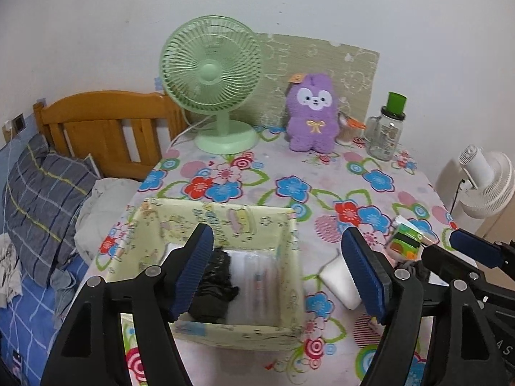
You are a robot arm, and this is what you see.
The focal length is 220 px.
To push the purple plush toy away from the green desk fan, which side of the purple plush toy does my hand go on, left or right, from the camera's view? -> Left
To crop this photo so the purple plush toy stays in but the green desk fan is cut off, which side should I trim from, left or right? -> Left
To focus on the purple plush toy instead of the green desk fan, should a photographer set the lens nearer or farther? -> Farther
